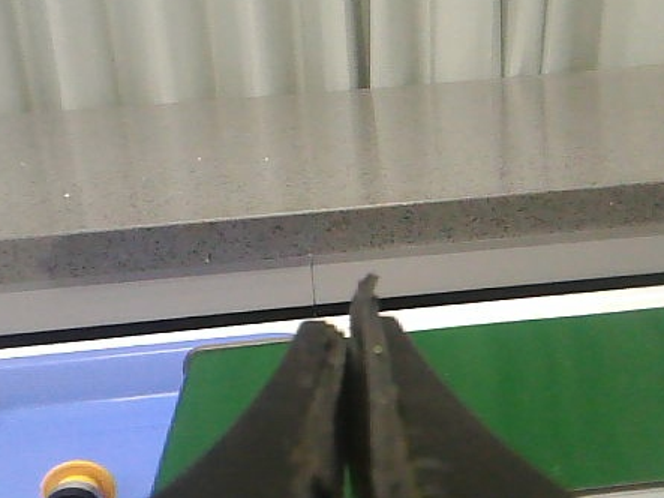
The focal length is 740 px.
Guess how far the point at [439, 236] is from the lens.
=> 24 in.
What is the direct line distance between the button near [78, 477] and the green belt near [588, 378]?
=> 11 in.
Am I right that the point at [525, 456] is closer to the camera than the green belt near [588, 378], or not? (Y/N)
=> Y.
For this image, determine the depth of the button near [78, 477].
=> 16 in.
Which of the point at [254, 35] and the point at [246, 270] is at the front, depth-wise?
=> The point at [246, 270].
